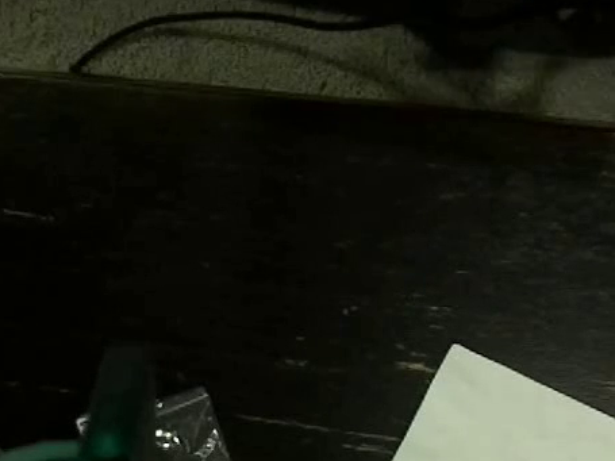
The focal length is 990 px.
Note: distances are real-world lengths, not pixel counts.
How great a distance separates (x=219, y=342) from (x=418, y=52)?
1.888 ft

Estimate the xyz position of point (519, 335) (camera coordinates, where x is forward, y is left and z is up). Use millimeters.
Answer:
(783, -164, -83)

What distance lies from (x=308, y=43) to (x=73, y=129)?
0.52 metres

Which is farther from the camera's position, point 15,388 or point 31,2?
point 31,2

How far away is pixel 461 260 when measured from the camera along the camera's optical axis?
2.559ft

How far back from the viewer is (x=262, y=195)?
79.5cm

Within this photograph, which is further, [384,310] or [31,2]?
[31,2]

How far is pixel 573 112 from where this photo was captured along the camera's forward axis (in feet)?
4.25

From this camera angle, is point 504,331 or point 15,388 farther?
point 15,388

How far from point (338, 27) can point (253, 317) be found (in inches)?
21.70

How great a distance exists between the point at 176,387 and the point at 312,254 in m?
0.17

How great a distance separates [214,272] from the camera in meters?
0.81

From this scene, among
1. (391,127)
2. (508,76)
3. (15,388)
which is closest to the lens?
(391,127)

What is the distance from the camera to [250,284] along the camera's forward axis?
0.81m

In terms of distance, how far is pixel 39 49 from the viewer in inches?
50.73

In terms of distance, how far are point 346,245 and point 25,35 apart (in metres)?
0.69

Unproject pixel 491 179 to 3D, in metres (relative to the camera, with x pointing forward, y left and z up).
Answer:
(0.767, -0.138, 0.038)

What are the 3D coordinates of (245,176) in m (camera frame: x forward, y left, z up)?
(0.795, 0.051, 0.043)

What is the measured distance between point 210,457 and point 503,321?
0.879 feet

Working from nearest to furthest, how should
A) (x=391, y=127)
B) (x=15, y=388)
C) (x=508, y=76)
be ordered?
(x=391, y=127) → (x=15, y=388) → (x=508, y=76)

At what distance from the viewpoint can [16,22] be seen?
1.28 metres

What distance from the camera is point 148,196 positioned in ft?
2.66

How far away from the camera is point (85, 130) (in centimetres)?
81.0
